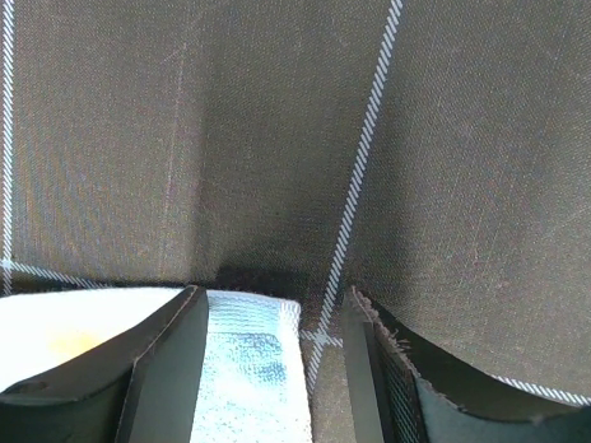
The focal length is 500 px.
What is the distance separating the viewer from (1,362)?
0.551 ft

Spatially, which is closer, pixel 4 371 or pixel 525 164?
pixel 525 164

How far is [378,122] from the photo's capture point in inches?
5.40

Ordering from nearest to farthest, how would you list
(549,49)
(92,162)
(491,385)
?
1. (491,385)
2. (549,49)
3. (92,162)

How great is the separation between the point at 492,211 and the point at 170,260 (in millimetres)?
97

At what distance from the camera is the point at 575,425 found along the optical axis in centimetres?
3.9

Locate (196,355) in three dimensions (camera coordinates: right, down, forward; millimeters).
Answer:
(-26, 35, 128)

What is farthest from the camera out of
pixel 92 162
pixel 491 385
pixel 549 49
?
pixel 92 162

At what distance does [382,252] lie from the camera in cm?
14.6

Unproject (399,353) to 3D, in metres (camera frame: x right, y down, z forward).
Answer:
(0.020, 0.025, 0.094)

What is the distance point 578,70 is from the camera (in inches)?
5.00

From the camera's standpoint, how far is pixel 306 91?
13.7 cm

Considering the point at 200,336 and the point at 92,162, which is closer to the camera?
the point at 200,336

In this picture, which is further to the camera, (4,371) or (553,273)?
(4,371)

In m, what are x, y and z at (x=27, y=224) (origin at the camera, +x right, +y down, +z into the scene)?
(-0.088, 0.001, 0.161)

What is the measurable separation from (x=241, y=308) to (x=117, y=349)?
64 mm

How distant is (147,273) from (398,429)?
0.333 ft

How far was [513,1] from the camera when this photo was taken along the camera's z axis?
12.5 centimetres

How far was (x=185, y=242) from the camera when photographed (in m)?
0.154

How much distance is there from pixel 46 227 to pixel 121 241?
0.026m

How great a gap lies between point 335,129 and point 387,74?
0.064ft

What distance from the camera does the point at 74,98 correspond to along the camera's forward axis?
14.7 centimetres

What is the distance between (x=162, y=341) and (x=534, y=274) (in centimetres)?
10.5
